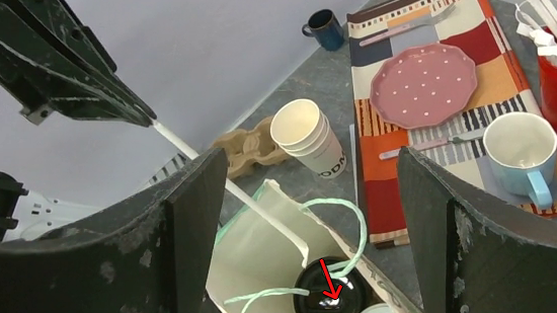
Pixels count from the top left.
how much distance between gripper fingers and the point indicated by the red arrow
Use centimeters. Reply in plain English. Distance from the fingertips to the point indicated by the red arrow: 37.0 centimetres.
